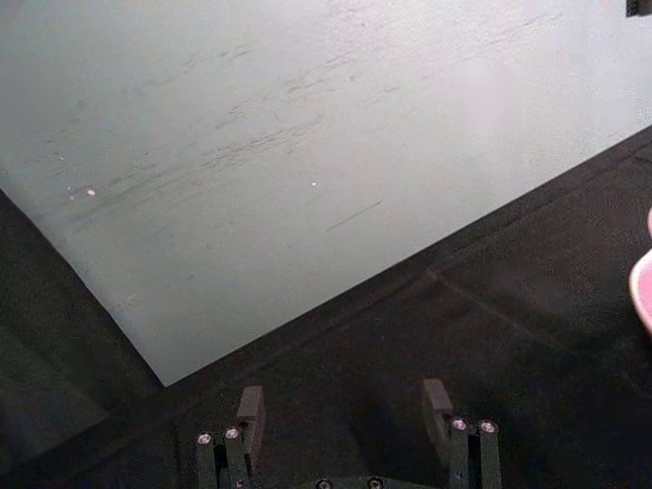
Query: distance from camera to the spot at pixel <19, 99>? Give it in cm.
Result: It's roughly 54.4 centimetres from the lens.
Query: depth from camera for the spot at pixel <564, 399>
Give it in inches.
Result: Somewhere near 10.5 inches.
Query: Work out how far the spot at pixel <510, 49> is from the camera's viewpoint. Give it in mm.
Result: 776 millimetres or so.
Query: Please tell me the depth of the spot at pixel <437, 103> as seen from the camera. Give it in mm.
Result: Looks like 757 millimetres.
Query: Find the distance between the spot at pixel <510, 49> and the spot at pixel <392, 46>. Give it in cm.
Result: approx 25.9 centimetres
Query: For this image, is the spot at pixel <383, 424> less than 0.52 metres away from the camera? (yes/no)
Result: yes
